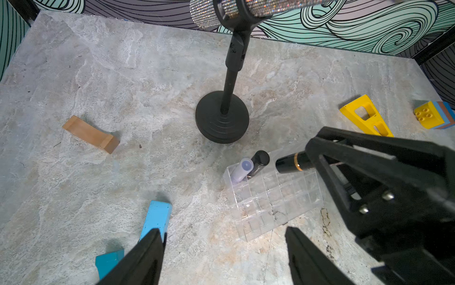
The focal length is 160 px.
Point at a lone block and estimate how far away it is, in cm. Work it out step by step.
Position in the image: (90, 134)
Opposite edges: (87, 142), (94, 127)
Span in pixels = sqrt((94 - 87)**2 + (142 - 127)**2) = 17 px
Real span ~ 2.6 cm
Distance = focal length * real span / span in pixels = 160 * 2.6 / 17 = 24.5 cm
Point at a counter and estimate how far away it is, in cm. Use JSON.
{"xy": [123, 73], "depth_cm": 33.7}
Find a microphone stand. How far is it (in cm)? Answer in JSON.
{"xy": [221, 123], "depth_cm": 31.1}
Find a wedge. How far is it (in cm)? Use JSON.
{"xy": [370, 119], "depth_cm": 39.2}
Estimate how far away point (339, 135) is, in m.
0.156
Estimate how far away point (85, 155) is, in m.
0.265
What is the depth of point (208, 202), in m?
0.271
